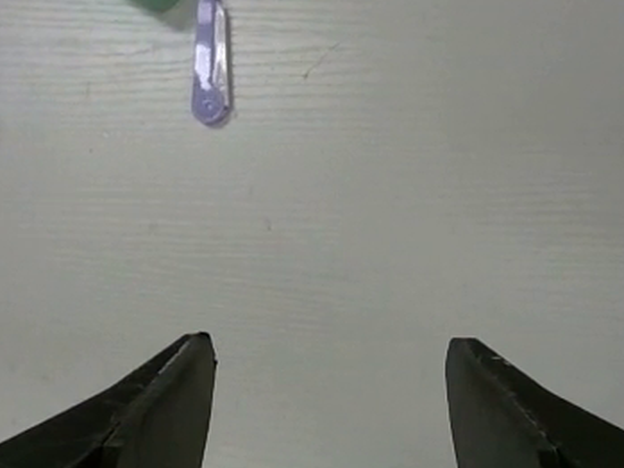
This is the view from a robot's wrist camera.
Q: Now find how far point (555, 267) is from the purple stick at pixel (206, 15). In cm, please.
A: 18.7
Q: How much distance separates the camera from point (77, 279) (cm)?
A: 32.5
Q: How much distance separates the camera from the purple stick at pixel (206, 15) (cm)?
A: 31.6
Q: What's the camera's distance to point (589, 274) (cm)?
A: 29.1
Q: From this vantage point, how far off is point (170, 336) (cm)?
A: 31.8
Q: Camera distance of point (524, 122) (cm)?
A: 29.6
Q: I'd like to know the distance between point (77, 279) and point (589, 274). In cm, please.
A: 22.6
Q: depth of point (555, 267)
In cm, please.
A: 29.3
